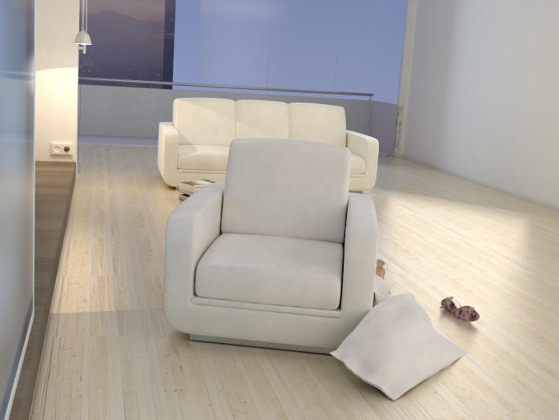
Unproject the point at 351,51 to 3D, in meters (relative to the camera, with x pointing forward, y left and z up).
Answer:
(10.19, -1.04, 2.28)

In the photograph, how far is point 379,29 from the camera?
1021 centimetres

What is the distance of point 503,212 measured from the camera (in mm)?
6744

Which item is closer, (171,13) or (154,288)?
(154,288)

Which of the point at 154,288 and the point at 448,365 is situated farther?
the point at 154,288

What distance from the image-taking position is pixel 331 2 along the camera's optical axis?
32.7 ft

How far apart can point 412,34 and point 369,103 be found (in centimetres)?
119

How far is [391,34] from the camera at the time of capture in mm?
10273

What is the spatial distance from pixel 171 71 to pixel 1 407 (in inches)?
630

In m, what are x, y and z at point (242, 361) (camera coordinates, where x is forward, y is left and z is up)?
(3.00, 0.16, -0.63)

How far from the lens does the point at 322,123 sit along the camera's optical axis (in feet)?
25.0

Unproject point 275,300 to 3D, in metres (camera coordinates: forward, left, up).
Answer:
(3.07, 0.02, -0.39)

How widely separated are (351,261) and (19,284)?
135 centimetres

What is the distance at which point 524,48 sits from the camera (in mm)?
7626

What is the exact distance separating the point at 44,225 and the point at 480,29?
20.0 ft

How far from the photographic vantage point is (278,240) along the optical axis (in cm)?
348

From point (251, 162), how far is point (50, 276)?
113 cm

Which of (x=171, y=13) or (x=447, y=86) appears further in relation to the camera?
(x=171, y=13)

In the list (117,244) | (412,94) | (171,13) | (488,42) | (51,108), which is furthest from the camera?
(171,13)

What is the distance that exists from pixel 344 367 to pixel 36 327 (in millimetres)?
1262

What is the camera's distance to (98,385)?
269 cm

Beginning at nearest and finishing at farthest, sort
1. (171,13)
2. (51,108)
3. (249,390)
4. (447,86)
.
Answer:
(249,390), (51,108), (447,86), (171,13)

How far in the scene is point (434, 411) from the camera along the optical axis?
267 cm
